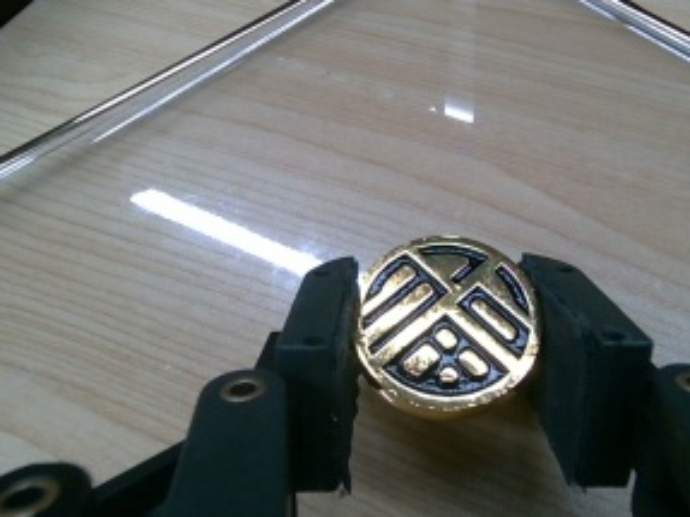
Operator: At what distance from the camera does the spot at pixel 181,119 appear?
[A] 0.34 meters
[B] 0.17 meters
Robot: [B]
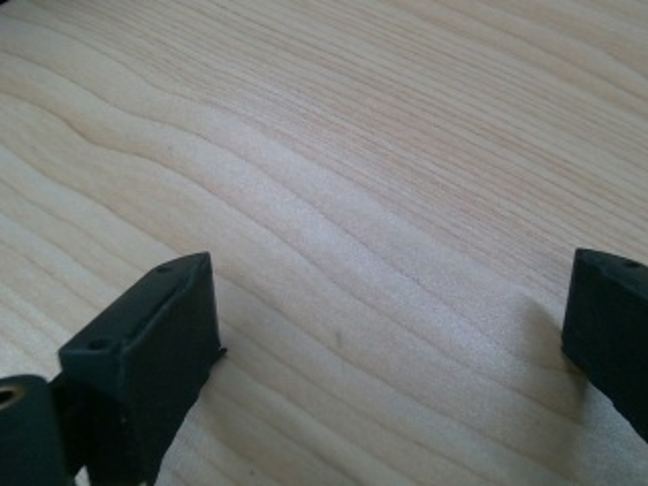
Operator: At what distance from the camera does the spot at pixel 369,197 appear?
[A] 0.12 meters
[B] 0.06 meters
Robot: [A]
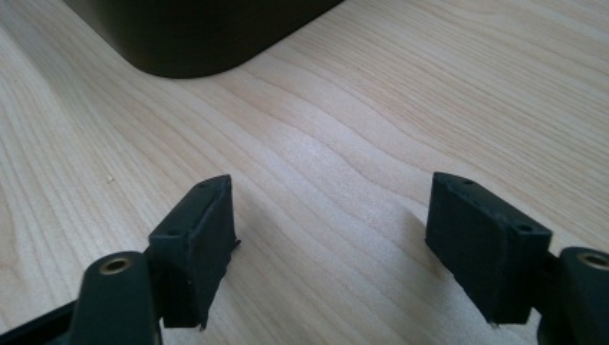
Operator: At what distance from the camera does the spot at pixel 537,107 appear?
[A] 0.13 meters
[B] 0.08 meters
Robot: [A]
